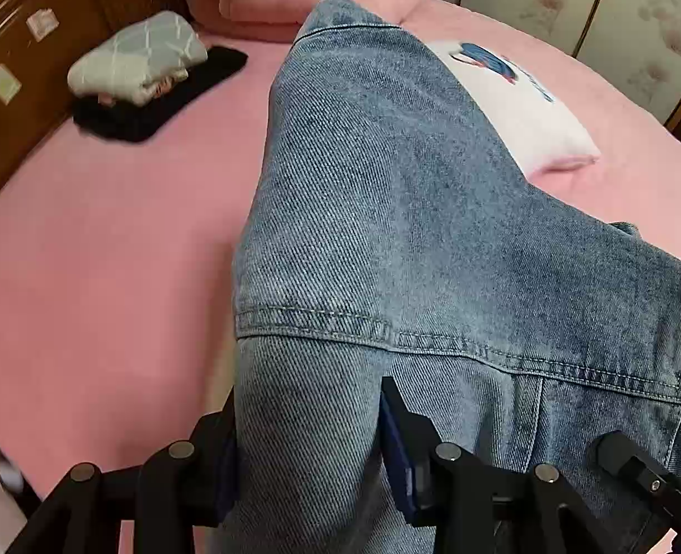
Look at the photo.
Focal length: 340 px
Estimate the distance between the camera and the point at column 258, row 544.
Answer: ~7.7 centimetres
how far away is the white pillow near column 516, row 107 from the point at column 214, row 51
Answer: ~69.8 centimetres
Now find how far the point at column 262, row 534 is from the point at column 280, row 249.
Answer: ~9.1 centimetres
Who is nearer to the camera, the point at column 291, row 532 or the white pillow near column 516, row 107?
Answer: the point at column 291, row 532
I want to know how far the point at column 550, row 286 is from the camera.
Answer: ~20.7 centimetres
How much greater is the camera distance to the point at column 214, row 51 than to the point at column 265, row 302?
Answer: ~57.6 centimetres
